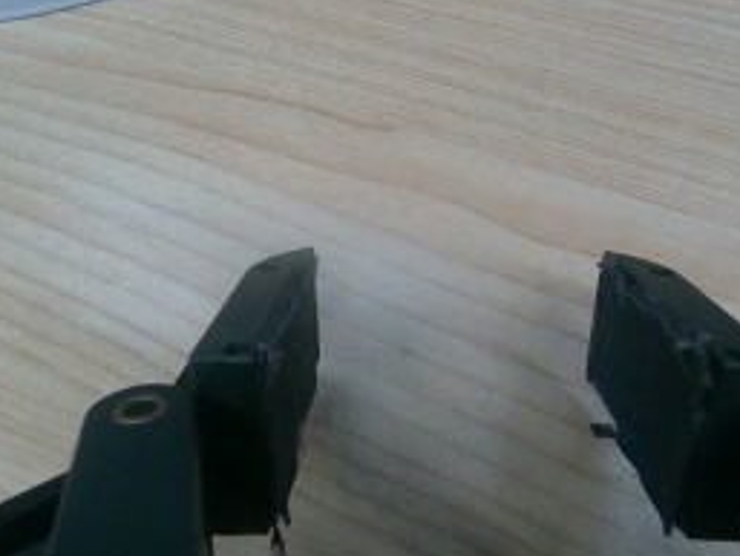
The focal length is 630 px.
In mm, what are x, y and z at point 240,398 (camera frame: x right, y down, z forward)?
(-14, 13, 68)

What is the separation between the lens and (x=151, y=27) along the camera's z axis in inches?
6.73

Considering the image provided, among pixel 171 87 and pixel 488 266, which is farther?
pixel 171 87

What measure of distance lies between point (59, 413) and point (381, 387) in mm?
58

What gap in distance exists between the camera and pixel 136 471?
5.7cm

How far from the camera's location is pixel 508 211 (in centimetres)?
13.6

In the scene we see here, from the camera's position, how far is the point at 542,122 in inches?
5.89

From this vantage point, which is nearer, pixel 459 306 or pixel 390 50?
pixel 459 306

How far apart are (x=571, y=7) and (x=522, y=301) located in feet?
0.32

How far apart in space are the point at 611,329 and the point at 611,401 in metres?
0.01

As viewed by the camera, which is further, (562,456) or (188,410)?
(562,456)

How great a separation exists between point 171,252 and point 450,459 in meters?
0.07

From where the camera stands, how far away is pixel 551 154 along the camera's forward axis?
0.474ft

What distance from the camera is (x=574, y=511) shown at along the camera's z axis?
103mm

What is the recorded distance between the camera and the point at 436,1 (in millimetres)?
175

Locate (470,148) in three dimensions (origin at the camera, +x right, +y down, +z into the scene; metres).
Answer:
(0.024, -0.030, 0.146)

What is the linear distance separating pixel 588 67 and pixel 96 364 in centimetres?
13.5

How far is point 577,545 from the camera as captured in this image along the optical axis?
0.10 metres

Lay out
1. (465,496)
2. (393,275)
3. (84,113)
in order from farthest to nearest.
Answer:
(84,113) → (393,275) → (465,496)

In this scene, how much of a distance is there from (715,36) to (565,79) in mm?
47

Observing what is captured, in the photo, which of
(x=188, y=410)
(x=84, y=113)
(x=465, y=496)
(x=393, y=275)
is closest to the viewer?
(x=188, y=410)

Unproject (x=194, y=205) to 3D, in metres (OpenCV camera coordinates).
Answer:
(-0.038, -0.016, 0.138)

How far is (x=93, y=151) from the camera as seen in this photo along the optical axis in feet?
0.48
